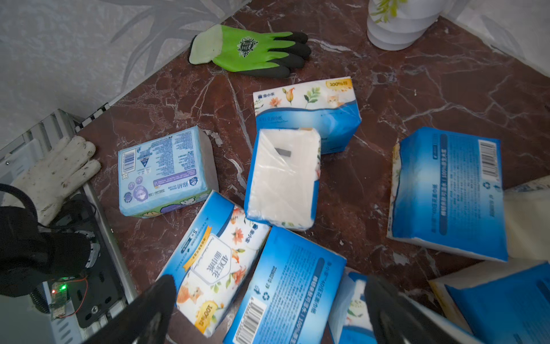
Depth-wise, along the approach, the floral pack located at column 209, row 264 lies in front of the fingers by 9.5 cm.
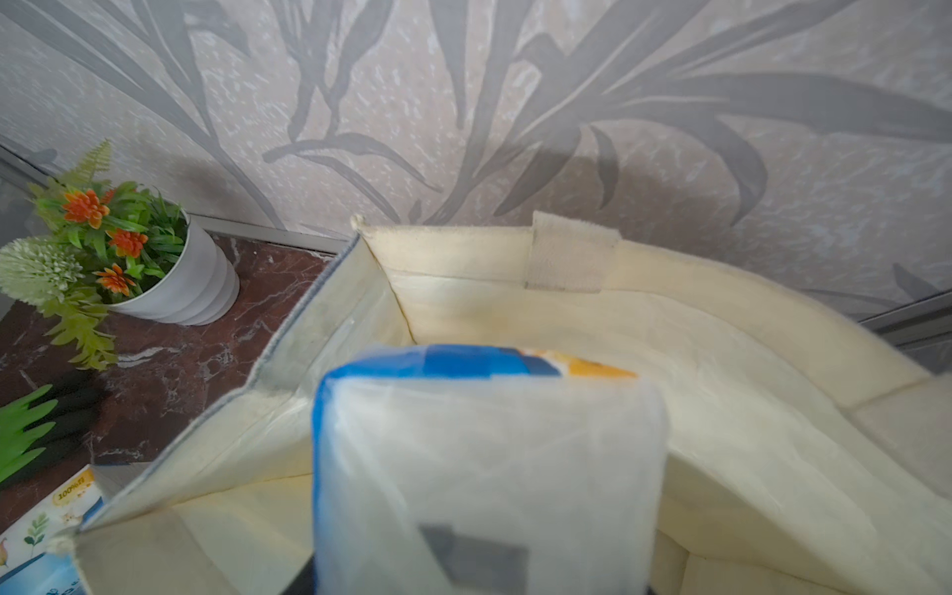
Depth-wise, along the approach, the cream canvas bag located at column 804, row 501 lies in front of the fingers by 5.6 cm.
